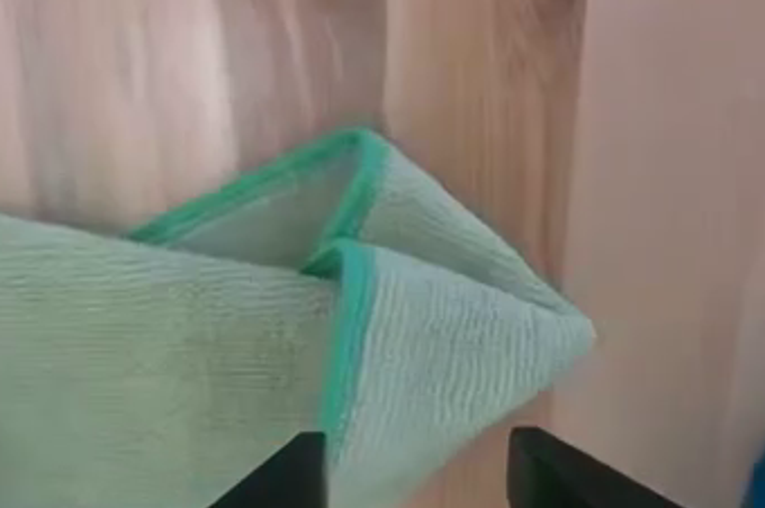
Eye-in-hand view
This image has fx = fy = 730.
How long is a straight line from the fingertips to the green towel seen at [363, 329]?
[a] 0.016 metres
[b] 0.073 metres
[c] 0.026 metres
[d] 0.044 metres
d
